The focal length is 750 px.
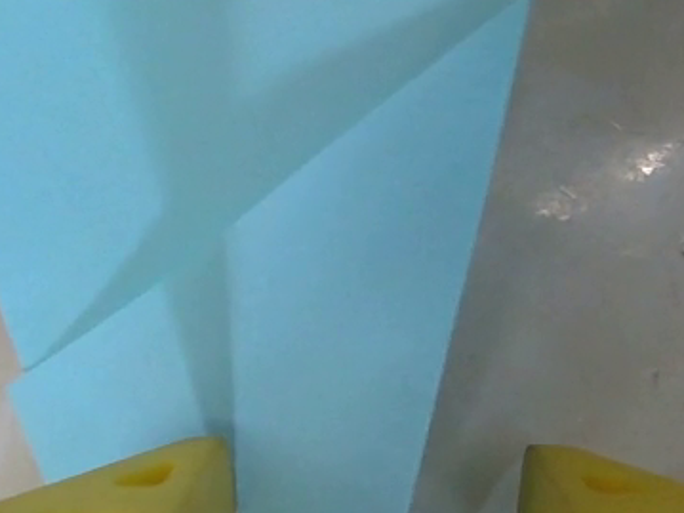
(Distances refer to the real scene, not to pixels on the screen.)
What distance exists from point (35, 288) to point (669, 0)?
11.1cm

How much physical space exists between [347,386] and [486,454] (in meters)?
0.03

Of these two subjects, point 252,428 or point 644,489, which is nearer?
point 644,489

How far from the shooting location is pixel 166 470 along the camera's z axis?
0.279ft

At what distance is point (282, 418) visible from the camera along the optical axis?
4.05 inches

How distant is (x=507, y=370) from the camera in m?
0.11

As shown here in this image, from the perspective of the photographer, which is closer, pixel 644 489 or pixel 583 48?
pixel 644 489

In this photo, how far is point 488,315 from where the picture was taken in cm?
11.4

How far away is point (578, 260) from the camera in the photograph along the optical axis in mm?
112

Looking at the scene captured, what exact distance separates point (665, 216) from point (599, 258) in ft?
0.04

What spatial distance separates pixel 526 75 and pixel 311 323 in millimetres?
52

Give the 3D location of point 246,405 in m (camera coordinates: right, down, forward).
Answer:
(-0.013, 0.020, 0.105)

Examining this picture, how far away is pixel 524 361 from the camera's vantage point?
0.11m

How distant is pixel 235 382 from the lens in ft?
0.34

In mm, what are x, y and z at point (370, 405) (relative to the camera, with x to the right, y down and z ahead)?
(4, 19, 99)

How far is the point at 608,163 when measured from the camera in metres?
0.11

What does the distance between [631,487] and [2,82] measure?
10.7 centimetres

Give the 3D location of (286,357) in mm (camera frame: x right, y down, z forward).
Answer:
(-7, 13, 101)

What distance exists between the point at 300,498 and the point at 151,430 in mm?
25

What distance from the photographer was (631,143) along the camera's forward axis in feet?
0.37
